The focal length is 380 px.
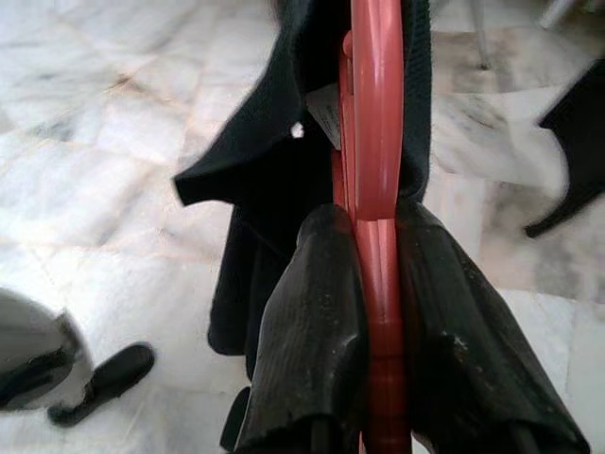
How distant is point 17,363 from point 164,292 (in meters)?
0.41

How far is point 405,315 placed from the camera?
66 millimetres

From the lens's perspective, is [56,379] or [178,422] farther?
[178,422]

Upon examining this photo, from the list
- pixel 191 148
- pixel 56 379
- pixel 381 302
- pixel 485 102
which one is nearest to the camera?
pixel 381 302

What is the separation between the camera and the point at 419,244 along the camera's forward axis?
0.07 metres

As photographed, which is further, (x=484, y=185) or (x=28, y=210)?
(x=484, y=185)

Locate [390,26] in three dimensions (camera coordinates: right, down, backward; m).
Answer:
(0.016, -0.035, -0.068)

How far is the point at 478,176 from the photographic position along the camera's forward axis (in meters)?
1.02

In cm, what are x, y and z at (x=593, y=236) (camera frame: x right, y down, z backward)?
(73.7, 3.4, -96.0)

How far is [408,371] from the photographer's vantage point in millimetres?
65

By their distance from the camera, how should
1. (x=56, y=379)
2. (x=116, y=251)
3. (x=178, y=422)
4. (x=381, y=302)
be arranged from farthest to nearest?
(x=116, y=251) > (x=178, y=422) > (x=56, y=379) > (x=381, y=302)

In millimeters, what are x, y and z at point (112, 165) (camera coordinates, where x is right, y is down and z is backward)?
(-455, -137, -907)

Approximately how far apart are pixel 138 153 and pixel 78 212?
0.645 feet

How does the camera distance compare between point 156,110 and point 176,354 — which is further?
point 156,110

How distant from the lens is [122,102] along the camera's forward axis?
100.8 cm

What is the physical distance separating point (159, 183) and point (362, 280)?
0.91 metres

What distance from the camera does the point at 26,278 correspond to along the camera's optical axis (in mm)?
753

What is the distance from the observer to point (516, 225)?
95.0 centimetres

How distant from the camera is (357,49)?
69 mm

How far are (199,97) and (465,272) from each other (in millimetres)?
1089

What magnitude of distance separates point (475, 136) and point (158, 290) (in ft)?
3.08

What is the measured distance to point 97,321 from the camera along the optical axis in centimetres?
72.2

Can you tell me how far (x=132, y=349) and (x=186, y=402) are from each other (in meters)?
0.14
